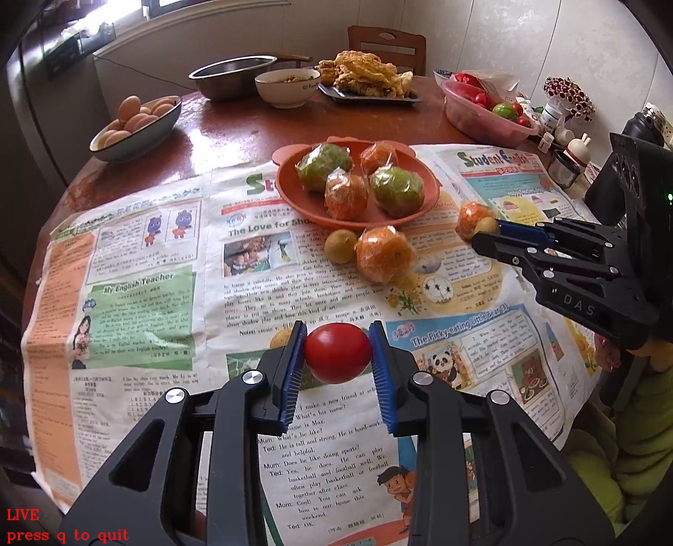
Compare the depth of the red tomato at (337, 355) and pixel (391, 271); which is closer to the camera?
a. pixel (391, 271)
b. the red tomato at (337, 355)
b
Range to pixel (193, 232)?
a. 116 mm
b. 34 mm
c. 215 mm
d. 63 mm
c
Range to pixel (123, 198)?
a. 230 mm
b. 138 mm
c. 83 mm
a
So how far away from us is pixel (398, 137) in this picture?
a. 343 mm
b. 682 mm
a
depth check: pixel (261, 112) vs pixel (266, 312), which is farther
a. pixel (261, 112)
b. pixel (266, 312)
a
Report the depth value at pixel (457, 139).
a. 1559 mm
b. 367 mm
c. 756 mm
b
